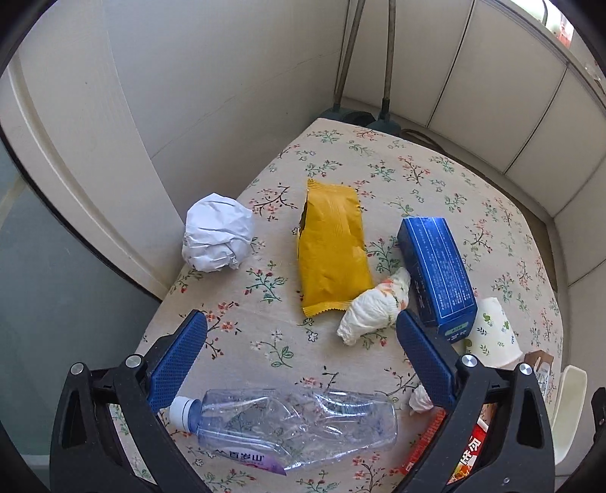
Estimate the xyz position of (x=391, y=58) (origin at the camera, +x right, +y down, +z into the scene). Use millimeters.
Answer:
(245, -522, 450)

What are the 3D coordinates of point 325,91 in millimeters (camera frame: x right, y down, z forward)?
(78, -540, 677)

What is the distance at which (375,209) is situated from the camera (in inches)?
10.70

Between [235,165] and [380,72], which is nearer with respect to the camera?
[235,165]

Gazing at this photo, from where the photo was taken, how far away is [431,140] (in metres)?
0.785

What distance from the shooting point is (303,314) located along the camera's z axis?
0.209 meters

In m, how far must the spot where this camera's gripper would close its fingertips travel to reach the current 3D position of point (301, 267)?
0.084

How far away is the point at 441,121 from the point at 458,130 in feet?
0.249

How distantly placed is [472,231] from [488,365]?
0.185 m

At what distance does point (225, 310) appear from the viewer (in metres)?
0.206

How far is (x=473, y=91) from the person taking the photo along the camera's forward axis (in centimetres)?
51.2

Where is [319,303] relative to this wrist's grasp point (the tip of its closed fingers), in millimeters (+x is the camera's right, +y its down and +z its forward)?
(15, 15, 76)

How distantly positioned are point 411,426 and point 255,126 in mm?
567

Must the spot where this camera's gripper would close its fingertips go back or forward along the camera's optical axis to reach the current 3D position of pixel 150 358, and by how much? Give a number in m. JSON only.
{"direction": "back", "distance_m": 0.064}

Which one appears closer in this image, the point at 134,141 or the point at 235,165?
the point at 134,141

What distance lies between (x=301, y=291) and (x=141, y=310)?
189 mm

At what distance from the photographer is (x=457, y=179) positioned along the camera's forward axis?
307mm

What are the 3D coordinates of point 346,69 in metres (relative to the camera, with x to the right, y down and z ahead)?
(0.134, -0.544, 0.553)

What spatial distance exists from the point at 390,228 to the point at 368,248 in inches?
1.61

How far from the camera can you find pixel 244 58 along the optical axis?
1.009 feet

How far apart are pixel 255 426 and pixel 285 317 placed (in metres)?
0.103

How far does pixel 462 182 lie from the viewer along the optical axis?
30.5 centimetres

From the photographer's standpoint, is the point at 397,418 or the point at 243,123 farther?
the point at 243,123

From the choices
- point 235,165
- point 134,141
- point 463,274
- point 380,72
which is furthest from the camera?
point 380,72

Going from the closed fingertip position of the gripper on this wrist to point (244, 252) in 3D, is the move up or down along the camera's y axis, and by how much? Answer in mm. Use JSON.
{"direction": "up", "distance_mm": 31}

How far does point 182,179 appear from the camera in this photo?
33.2 centimetres

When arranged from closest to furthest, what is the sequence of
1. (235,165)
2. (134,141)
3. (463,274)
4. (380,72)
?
(134,141) < (463,274) < (235,165) < (380,72)
